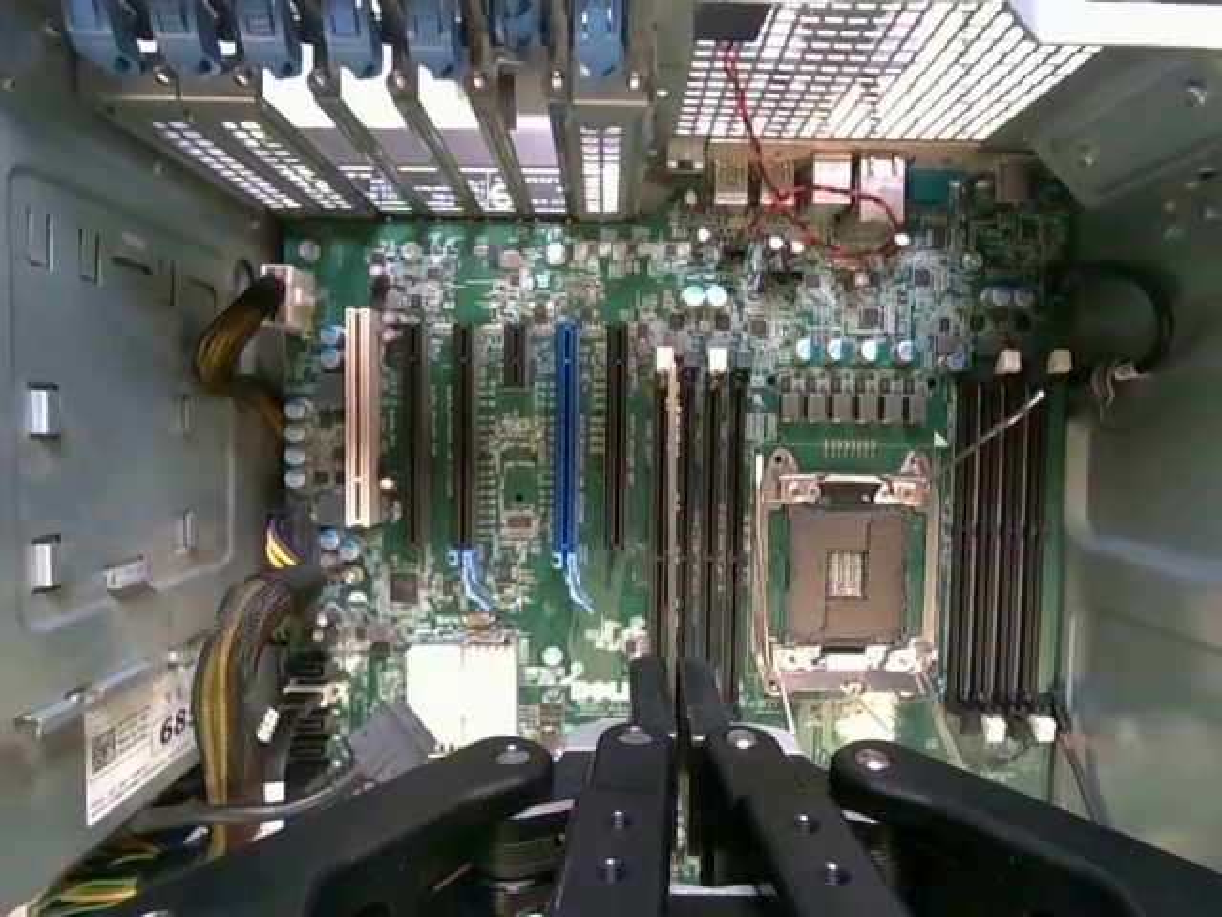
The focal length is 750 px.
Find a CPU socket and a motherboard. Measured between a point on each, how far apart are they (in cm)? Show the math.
CPU socket: at (848, 574), depth: about 31.0 cm
Motherboard: at (510, 488), depth: about 30.6 cm
Difference across the image: about 14.3 cm
Depth difference = 31.0 - 30.6 = 0.4 cm
Distance = sqrt(difference across the image^2 + depth difference^2) = sqrt(14.3^2 + 0.4^2) = 14.3 cm
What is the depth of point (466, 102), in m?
0.201
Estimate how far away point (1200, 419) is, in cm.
24.8
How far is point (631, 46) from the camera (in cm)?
19.0
